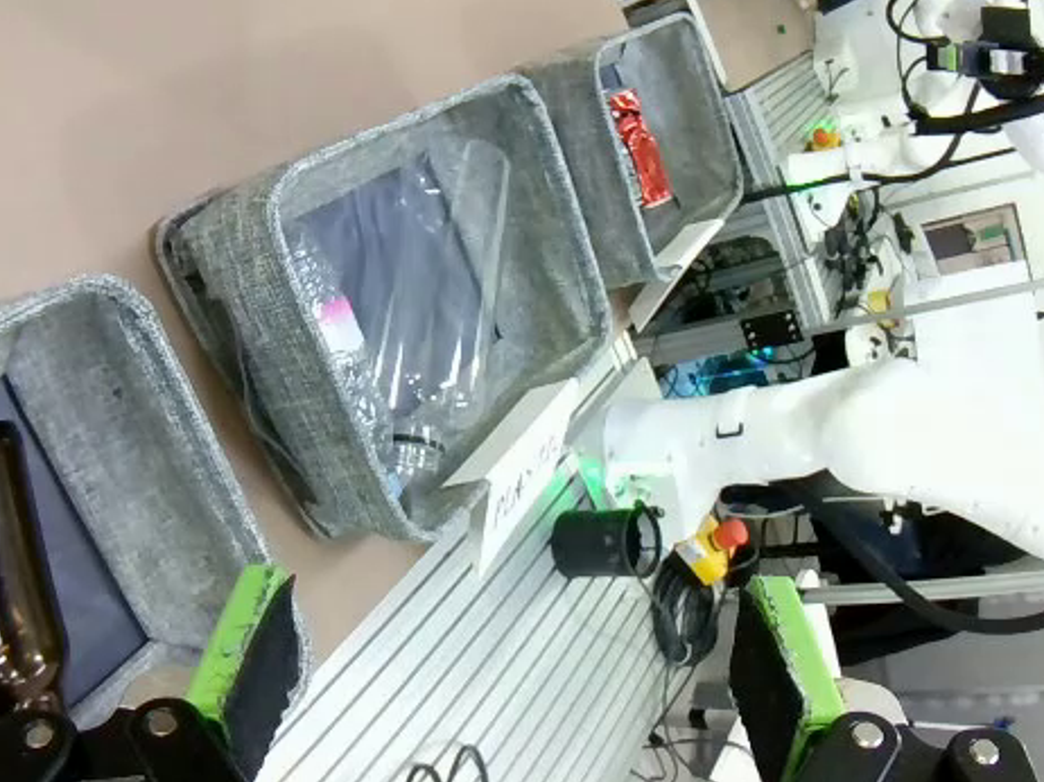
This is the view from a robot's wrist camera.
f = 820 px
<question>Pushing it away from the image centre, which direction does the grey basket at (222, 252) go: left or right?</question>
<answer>left</answer>
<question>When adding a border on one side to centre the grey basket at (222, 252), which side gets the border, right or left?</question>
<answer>left</answer>
